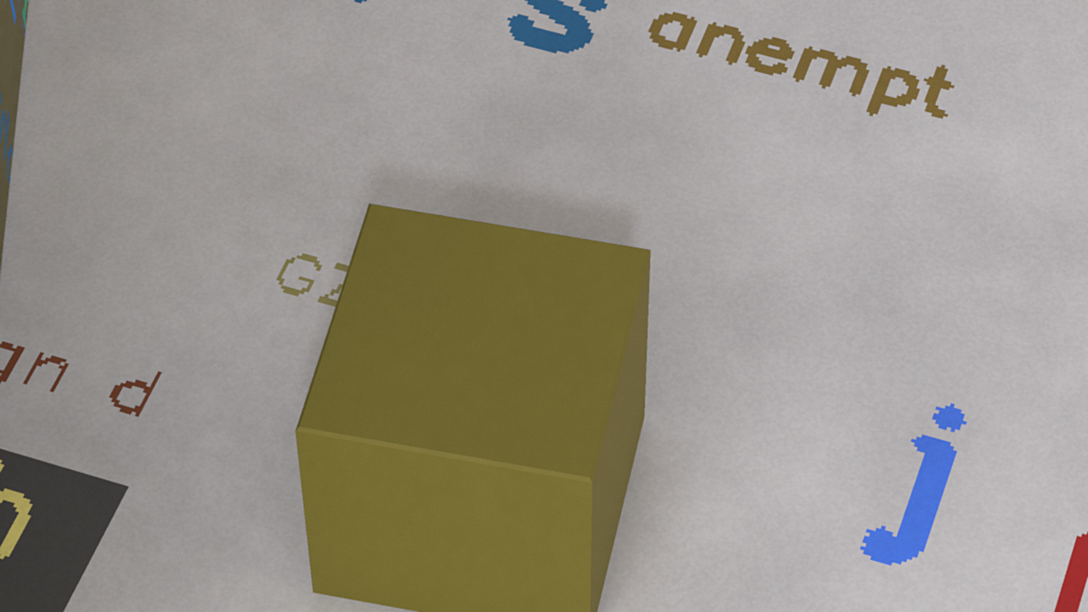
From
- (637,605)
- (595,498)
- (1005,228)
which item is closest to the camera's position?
(595,498)

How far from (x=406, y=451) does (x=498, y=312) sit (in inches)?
1.10

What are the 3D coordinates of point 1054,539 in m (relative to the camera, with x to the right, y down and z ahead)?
(0.080, 0.037, 0.505)

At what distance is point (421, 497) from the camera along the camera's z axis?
0.472m

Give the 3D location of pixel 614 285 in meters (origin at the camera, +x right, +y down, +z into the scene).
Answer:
(0.011, -0.003, 0.481)

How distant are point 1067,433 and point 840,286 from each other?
0.046 meters

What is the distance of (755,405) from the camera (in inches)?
20.54

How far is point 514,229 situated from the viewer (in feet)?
1.600

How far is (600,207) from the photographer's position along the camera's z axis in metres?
0.547

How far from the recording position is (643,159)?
21.82 inches

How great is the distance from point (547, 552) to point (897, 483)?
0.067m

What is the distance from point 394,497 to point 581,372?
0.033m

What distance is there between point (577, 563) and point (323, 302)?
0.082m

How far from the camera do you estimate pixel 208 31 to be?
573 mm

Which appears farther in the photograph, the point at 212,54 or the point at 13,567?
the point at 212,54

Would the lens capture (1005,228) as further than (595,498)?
Yes

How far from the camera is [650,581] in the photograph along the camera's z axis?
19.71 inches

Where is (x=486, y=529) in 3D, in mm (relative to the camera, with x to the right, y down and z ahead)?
(-8, 33, 475)

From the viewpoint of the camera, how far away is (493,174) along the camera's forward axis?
1.811ft

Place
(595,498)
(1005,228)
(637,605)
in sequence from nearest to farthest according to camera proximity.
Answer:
(595,498)
(637,605)
(1005,228)

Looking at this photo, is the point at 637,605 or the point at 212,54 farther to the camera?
the point at 212,54

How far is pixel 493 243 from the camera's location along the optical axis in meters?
0.486

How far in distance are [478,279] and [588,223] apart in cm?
6.7
